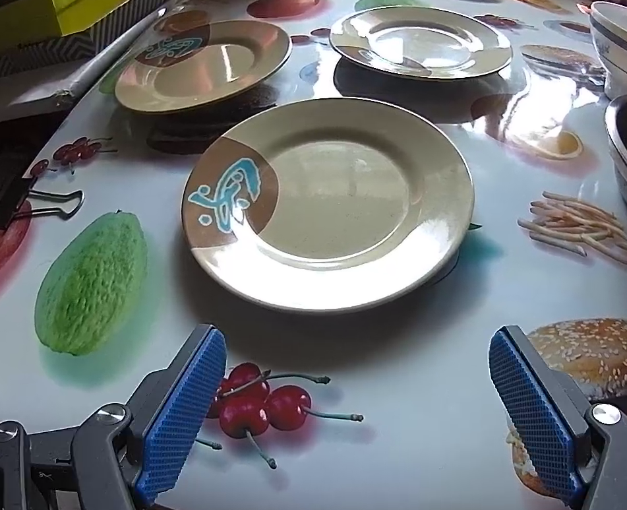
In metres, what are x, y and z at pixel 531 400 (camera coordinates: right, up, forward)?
(0.049, -0.035, 0.079)

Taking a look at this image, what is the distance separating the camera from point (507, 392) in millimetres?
94

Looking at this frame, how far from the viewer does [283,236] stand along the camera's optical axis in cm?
19.6

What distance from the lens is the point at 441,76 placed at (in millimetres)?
244

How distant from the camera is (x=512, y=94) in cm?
25.7

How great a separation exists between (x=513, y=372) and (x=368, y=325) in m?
0.082

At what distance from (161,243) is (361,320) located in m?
0.113

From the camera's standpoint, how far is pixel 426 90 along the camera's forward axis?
0.263 metres

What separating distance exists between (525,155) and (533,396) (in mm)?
186

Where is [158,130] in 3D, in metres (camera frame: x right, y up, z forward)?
(-0.113, 0.086, 0.267)

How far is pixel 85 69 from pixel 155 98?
18.7 cm

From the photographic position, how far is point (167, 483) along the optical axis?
73 mm

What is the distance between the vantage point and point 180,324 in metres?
0.177

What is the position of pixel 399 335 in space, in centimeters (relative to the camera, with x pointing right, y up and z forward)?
(3.5, -3.4, 16.3)

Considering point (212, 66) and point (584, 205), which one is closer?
point (584, 205)

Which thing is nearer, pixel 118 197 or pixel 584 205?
pixel 584 205

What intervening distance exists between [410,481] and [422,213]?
0.123 m

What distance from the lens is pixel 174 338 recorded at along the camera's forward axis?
17.3cm

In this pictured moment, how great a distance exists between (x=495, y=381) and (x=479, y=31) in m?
0.312

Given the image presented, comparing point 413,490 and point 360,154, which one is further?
point 360,154

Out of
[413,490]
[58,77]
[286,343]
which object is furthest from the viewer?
[58,77]

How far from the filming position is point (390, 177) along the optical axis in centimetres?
21.1

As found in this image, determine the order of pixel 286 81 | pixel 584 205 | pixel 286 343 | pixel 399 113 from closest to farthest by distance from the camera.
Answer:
pixel 286 343, pixel 584 205, pixel 399 113, pixel 286 81
